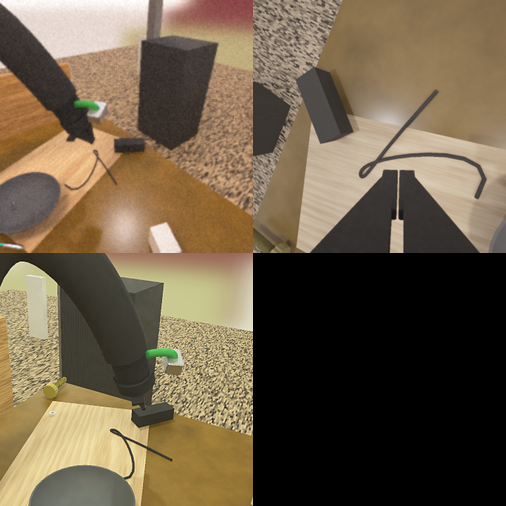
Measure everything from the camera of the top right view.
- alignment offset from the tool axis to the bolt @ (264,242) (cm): 24 to the left, 24 down
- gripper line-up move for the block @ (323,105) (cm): 10 to the left, 1 up
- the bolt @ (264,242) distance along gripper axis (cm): 10
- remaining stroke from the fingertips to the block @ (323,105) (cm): 13
